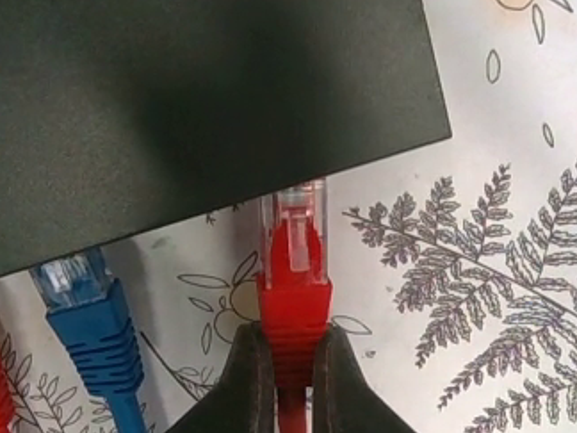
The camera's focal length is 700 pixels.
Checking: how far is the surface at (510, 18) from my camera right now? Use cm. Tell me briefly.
Roughly 13 centimetres from the viewpoint.

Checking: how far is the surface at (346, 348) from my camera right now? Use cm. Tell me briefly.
Roughly 13 centimetres from the viewpoint.

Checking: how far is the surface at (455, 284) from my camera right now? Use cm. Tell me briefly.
Roughly 15 centimetres from the viewpoint.

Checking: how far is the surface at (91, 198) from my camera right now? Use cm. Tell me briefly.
Roughly 11 centimetres from the viewpoint.

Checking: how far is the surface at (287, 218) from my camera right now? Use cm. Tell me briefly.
Roughly 12 centimetres from the viewpoint.

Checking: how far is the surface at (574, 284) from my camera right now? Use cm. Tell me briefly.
Roughly 15 centimetres from the viewpoint.

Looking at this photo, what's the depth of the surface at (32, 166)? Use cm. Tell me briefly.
11 centimetres.

